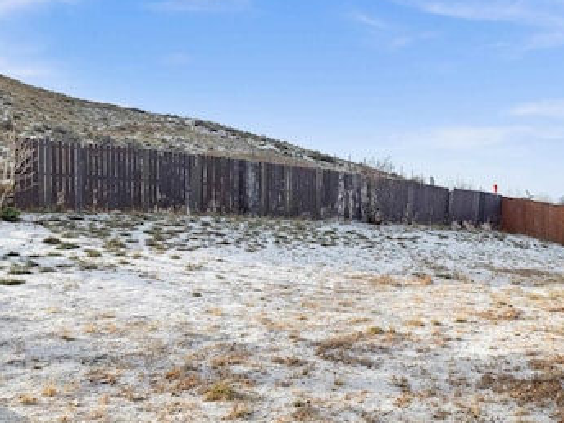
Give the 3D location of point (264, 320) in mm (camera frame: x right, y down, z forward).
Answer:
(-159, 1151, 5281)

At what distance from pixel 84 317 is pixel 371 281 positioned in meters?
4.72

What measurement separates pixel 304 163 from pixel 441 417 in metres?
21.3

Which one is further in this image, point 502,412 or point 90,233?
point 90,233

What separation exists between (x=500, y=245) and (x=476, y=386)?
1273 cm

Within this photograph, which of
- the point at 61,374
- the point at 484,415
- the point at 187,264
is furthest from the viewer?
the point at 187,264

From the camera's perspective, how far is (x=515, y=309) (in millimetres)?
5913

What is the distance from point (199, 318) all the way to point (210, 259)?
12.7 feet

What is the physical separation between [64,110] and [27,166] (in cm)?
1547

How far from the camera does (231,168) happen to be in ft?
47.0

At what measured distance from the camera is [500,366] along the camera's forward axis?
3.51 meters

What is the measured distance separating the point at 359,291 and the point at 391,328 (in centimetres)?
257

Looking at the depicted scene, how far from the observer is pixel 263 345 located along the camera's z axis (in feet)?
14.1

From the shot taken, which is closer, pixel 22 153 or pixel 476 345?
pixel 476 345

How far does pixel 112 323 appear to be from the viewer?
16.5ft

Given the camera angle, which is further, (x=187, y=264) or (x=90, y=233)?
(x=90, y=233)

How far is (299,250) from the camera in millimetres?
10902

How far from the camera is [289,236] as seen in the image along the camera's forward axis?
12063mm

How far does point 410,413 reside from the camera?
8.82 feet

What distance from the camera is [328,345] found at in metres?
4.26

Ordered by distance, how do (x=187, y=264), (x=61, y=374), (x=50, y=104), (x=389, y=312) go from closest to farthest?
(x=61, y=374) → (x=389, y=312) → (x=187, y=264) → (x=50, y=104)

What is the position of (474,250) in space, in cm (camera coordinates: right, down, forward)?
(539, 108, 1343)

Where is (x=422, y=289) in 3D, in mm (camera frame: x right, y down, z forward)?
(2255, 1252, 7770)
